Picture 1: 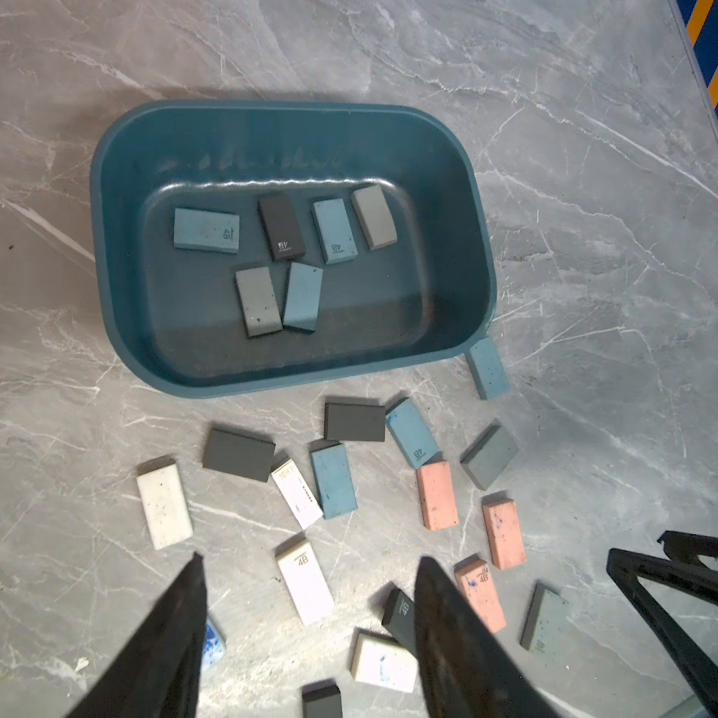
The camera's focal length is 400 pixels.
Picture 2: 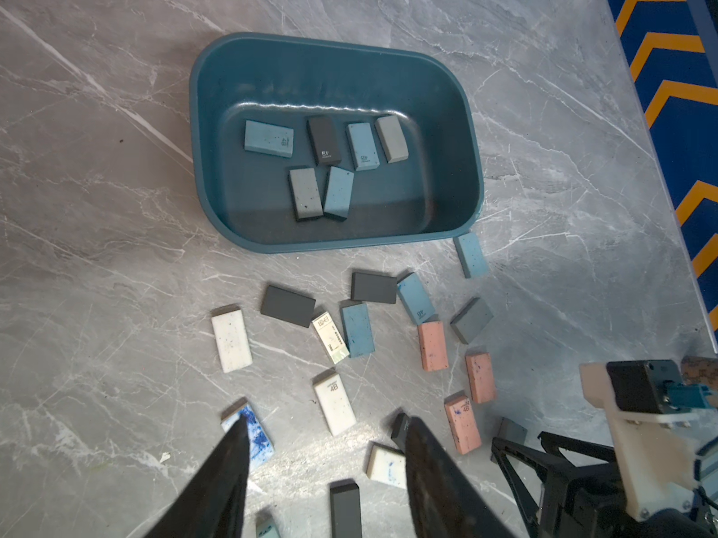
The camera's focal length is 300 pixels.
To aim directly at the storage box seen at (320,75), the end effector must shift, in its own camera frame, up.
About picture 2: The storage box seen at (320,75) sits 27.7 cm from the camera.
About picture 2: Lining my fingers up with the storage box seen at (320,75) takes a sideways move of 0.9 cm to the left.
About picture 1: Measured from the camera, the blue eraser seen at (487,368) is 32.7 cm away.
